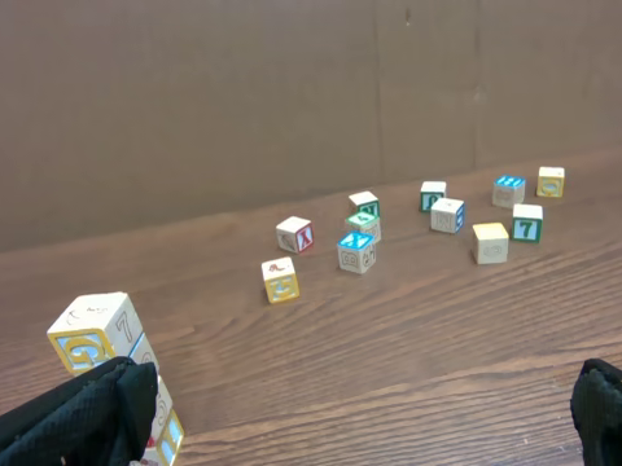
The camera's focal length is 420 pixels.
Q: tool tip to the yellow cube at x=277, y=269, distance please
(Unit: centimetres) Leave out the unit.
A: 32.2
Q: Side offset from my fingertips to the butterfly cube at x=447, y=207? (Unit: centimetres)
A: 11.6 to the right
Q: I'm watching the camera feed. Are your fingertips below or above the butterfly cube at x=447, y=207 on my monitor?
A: below
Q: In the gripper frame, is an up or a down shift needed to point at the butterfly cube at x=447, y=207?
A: down
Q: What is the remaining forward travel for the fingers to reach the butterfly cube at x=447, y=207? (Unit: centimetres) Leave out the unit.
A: 38.4
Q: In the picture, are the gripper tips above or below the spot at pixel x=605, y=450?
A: above
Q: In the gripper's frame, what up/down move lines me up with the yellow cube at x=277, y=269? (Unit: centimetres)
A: 14.0 down
